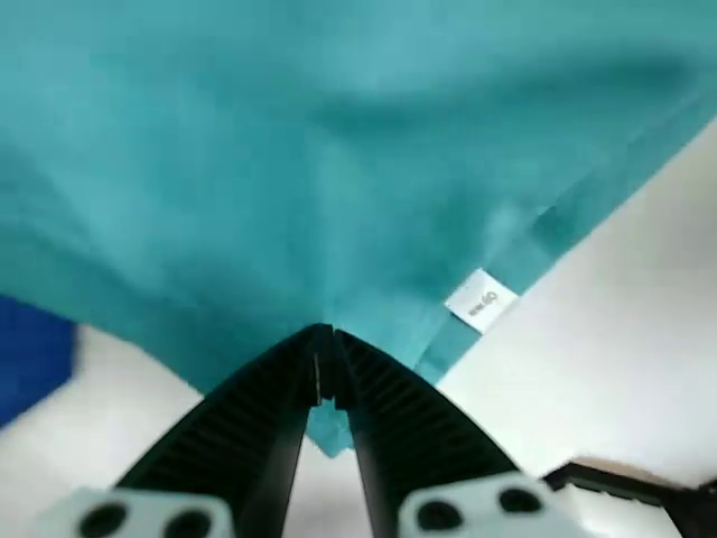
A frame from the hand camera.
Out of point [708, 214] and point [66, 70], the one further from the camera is point [708, 214].
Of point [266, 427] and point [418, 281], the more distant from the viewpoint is point [418, 281].
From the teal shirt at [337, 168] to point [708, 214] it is 9.7 cm.
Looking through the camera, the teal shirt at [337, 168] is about 11.8 cm away.
